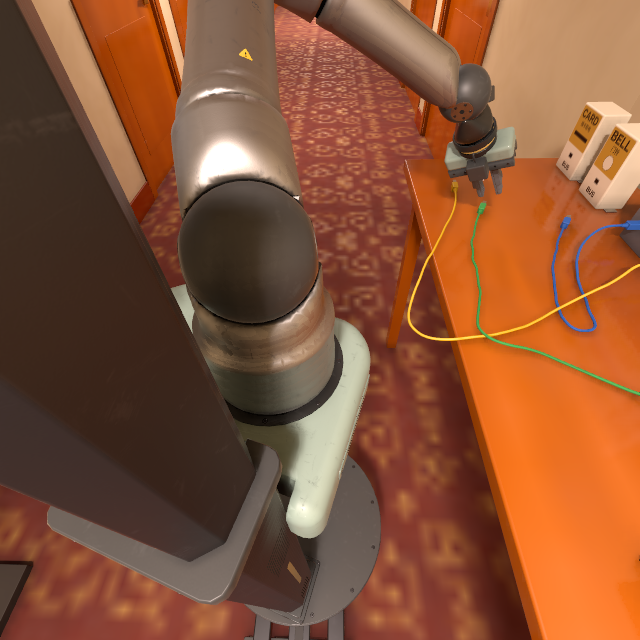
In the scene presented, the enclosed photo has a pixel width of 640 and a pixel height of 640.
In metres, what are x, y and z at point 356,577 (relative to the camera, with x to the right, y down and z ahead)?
(0.085, 0.598, 0.805)

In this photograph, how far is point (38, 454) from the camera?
0.311 feet

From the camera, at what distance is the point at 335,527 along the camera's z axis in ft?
2.861

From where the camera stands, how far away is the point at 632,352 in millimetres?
527

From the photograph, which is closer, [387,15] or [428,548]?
[387,15]

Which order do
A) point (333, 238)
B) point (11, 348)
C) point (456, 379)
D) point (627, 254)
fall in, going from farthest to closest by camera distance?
point (333, 238) → point (456, 379) → point (627, 254) → point (11, 348)

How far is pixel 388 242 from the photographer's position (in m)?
2.022

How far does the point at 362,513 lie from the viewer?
0.891m

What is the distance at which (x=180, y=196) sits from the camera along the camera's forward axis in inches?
10.86

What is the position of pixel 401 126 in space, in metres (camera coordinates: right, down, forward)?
(0.738, -1.752, 3.139)

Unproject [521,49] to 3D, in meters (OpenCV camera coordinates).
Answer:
(0.816, -1.095, 1.403)

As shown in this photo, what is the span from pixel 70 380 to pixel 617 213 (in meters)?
1.024

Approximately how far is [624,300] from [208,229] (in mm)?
700

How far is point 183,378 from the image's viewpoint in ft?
0.457

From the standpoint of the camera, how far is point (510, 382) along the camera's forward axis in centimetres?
49.8

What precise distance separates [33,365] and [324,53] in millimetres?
6151

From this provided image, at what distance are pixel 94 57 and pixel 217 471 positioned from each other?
241.9 cm

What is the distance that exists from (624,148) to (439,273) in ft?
1.544

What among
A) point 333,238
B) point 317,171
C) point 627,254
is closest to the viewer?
point 627,254

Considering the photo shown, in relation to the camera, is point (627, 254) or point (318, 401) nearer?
point (318, 401)

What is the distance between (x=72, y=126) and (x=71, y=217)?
19 mm

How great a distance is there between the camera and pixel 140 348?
0.112m

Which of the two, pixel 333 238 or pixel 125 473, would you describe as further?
pixel 333 238
